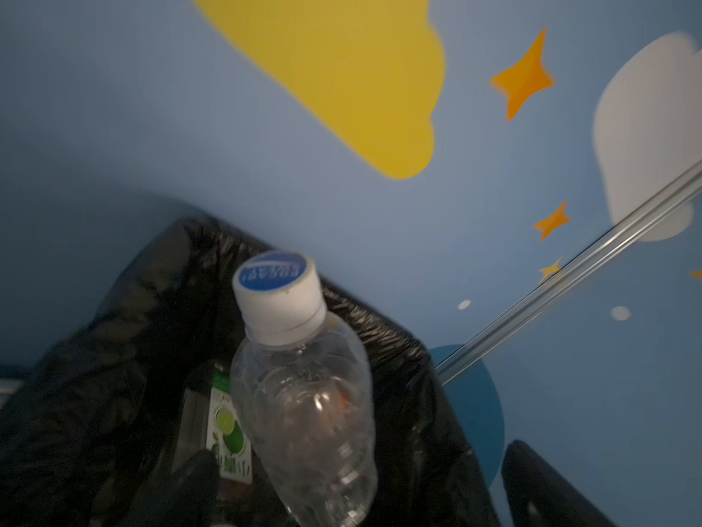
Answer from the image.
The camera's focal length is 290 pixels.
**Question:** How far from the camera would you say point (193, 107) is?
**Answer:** That's 22.3 cm.

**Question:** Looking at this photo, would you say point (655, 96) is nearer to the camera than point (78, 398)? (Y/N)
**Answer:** N

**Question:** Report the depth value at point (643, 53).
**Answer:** Approximately 31.9 cm.

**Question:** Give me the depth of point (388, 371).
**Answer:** About 35.4 cm.

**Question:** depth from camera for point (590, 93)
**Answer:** Roughly 33.0 cm.

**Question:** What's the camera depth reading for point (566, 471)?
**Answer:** 50.1 cm.

